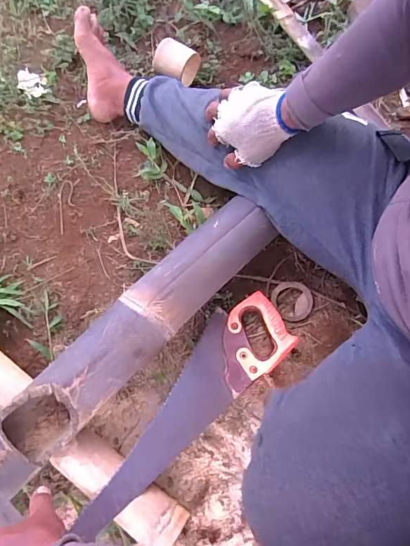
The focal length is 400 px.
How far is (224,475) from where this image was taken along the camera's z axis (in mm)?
624

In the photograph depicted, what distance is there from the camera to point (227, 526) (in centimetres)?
61.1

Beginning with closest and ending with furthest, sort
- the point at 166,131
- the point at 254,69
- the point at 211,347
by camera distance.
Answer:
the point at 211,347, the point at 166,131, the point at 254,69

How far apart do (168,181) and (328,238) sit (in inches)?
13.88

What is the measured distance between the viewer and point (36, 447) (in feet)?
1.941

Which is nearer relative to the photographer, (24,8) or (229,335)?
(229,335)

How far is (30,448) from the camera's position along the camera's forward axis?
23.33 inches

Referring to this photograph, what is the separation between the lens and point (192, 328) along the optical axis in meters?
0.706

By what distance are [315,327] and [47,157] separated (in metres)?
0.637

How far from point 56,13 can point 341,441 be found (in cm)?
107.9

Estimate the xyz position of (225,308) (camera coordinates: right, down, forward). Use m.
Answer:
(0.035, 0.062, 0.702)

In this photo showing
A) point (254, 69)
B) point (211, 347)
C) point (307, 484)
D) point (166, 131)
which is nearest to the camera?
point (307, 484)

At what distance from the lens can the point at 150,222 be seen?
76.1 cm

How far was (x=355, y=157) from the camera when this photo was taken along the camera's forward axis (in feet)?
1.816

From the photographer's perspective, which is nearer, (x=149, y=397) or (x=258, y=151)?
(x=258, y=151)

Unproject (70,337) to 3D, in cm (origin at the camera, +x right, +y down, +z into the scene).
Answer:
(-24.4, 11.7, 72.0)

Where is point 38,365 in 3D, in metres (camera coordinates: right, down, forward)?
(-0.298, 0.165, 0.710)

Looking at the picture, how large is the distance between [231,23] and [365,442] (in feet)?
3.064

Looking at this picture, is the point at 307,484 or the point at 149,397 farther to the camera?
the point at 149,397

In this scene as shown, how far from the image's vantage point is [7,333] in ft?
2.383

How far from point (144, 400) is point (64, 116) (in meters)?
0.622

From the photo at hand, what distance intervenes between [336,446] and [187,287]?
1.197 feet

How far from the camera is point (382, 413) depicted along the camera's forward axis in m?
0.296
